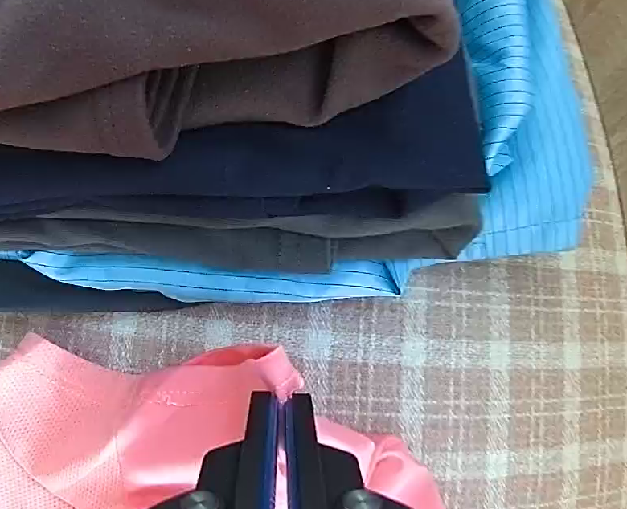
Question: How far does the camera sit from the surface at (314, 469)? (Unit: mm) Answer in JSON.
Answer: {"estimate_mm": 89}

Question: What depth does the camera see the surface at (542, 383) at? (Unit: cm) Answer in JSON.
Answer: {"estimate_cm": 24.8}

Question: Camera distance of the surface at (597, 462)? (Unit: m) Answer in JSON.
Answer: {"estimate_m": 0.235}

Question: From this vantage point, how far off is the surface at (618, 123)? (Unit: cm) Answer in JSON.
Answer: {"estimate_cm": 31.6}

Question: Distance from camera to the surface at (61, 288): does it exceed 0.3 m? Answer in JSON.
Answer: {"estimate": false}

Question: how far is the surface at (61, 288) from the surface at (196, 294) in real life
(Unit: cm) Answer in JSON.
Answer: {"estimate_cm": 7.3}

